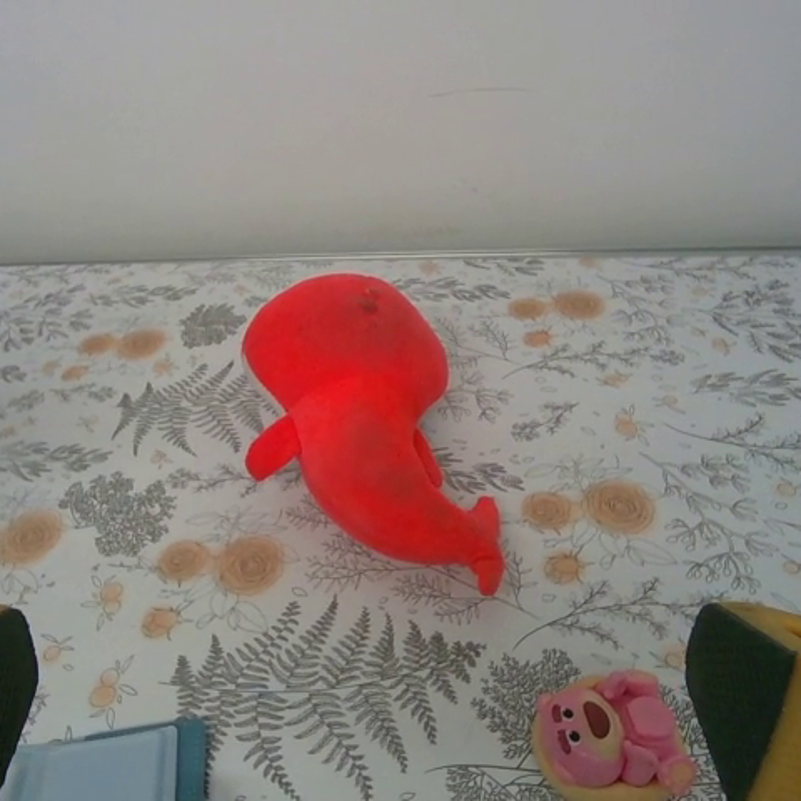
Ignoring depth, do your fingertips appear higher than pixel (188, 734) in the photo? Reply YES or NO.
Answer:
YES
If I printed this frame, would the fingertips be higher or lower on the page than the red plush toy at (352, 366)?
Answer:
lower
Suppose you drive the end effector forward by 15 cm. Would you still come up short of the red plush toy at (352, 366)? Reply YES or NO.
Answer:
YES
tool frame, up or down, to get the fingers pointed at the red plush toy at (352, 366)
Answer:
down
